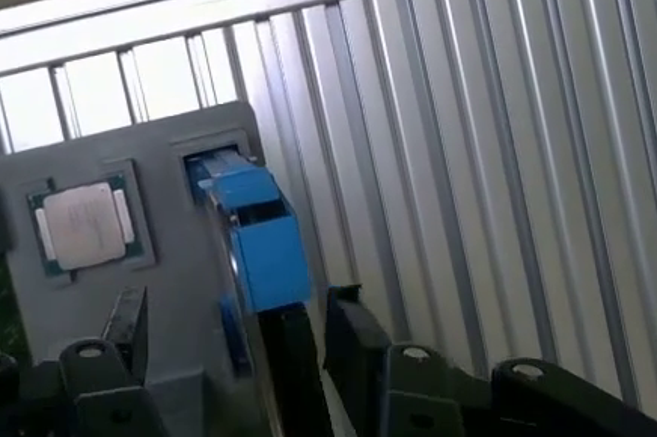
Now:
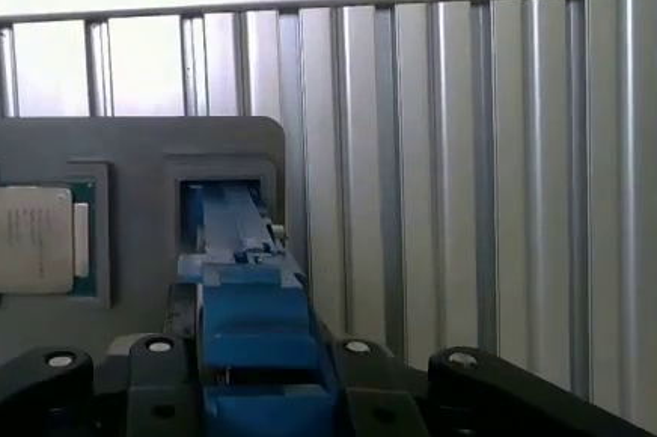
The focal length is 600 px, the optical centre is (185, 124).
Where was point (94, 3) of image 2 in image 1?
[119, 38]
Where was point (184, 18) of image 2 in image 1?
[187, 37]
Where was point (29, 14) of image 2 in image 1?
[73, 54]
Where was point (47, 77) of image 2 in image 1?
[93, 99]
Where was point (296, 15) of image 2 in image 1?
[269, 21]
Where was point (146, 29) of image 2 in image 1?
[162, 49]
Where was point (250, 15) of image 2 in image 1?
[235, 27]
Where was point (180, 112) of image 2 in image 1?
[193, 107]
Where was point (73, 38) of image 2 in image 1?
[109, 65]
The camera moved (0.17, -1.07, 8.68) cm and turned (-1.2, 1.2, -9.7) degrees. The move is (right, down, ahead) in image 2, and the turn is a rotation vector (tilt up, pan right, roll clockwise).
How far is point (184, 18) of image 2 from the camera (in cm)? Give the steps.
In image 1: (187, 37)
Lens distortion: small
With the camera's turn undone = (187, 37) rotated by (1.2, -1.2, 9.7) degrees = (190, 25)
Disparity in y = 25 - 18 = 7 px, too small to triangulate
Depth by eye ≈ 24.9 cm
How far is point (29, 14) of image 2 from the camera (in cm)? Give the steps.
In image 1: (73, 54)
Lens distortion: small
With the camera's turn undone = (73, 54) rotated by (1.2, -1.2, 9.7) degrees = (74, 22)
Disparity in x = 74 - 29 = 45 px
Pixels from centre = 74 - 185 = -111 px
Depth = (focal length * move right - pixels from centre * move ahead) / disparity = (600 * 0.17 - (-111) * 8.68) / 45 = (102 - (-963.48)) / 45 = 1065.48 / 45 = 23.7 cm
